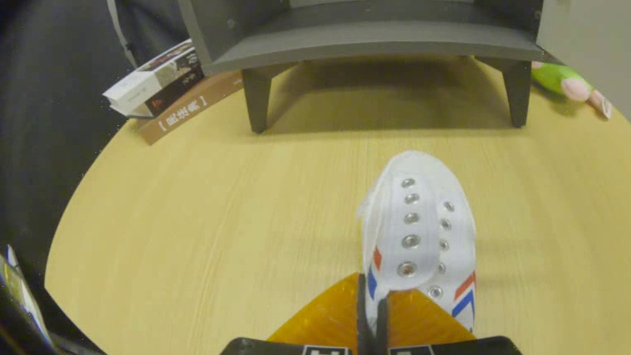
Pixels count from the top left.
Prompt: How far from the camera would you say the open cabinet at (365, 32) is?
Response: 209 mm

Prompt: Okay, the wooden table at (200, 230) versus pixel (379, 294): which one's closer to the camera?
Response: pixel (379, 294)

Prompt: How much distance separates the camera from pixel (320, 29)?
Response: 238 mm

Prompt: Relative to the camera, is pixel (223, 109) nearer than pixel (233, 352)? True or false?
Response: false

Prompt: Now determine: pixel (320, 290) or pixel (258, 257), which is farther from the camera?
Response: pixel (258, 257)

